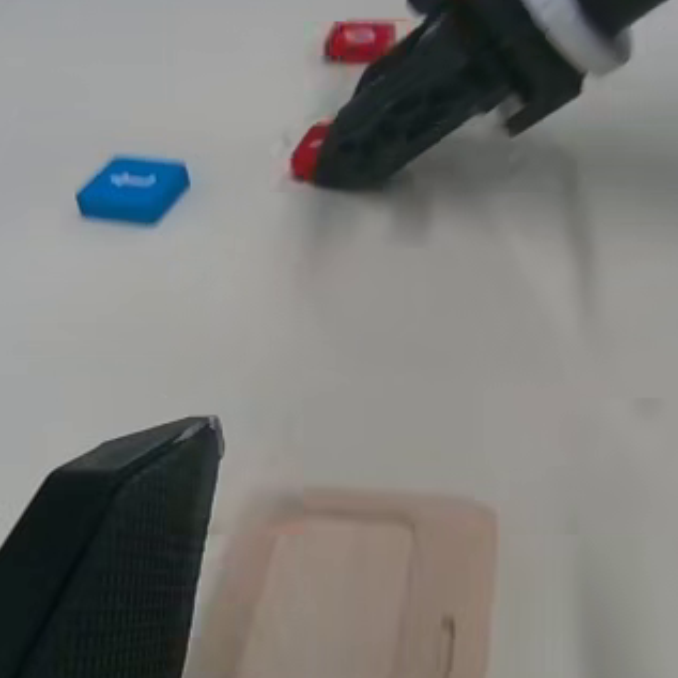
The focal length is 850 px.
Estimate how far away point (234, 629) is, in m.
0.173
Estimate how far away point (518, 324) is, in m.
0.254
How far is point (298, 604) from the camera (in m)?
0.178
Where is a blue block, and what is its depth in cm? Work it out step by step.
Position in the image: (133, 191)
Edges: (85, 187), (181, 194)
Apparent span = √((181 - 85)² + (194 - 187)²) = 96 px
Physical span ≈ 3.3 cm
Depth = focal length × physical span / apparent span = 850 × 3.3 / 96 = 29.2 cm
